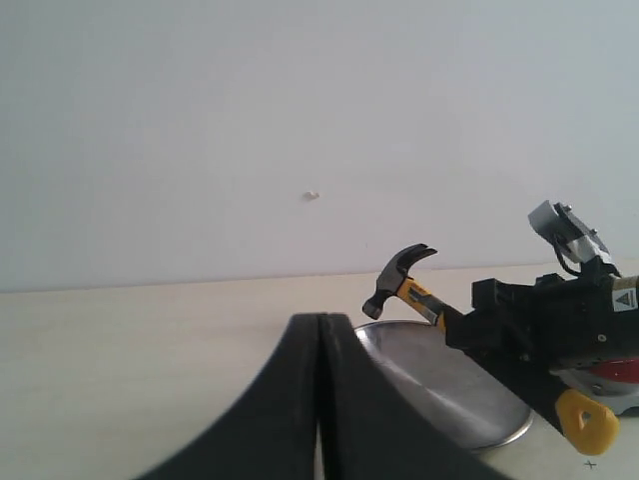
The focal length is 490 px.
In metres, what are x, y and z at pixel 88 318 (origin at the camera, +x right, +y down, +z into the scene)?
(-0.278, 0.122, 0.601)

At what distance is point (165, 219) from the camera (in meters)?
0.653

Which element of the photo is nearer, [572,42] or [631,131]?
[572,42]

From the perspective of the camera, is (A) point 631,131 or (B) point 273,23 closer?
(B) point 273,23

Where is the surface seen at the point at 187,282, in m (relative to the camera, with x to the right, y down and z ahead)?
(-0.184, 0.091, 0.695)

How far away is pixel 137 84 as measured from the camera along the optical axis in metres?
0.583

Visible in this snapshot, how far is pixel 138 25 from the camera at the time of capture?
1.837 ft

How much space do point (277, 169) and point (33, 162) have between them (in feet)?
0.961

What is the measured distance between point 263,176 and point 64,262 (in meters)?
0.283

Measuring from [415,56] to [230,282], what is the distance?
39.8 centimetres

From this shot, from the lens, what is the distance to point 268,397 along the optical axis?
0.259 feet

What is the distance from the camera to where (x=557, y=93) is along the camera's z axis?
0.696 m

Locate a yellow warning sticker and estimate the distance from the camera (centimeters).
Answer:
(628, 298), 27.8 centimeters

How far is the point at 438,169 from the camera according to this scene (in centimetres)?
70.7

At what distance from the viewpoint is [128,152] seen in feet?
2.006

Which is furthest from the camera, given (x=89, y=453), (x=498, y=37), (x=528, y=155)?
(x=528, y=155)

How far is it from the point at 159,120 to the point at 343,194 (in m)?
0.261

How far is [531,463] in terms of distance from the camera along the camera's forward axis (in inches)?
15.79
